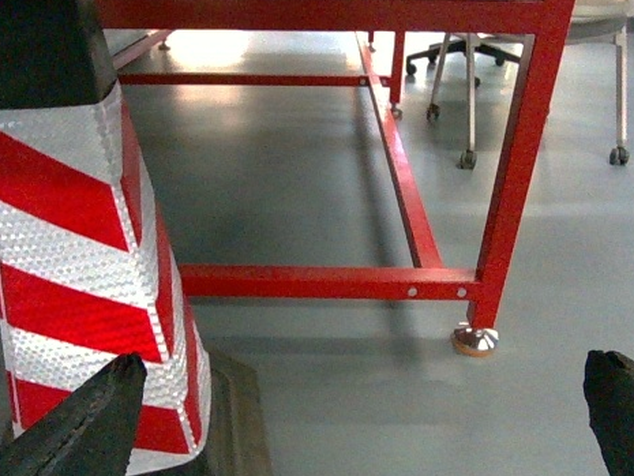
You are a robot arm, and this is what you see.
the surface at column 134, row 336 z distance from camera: 54.2 centimetres
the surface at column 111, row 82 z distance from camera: 50.0 centimetres
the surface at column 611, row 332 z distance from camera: 98.6 centimetres
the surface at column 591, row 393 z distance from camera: 9.9 centimetres
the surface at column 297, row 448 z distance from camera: 76.0 centimetres
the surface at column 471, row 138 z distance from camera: 172.3 centimetres
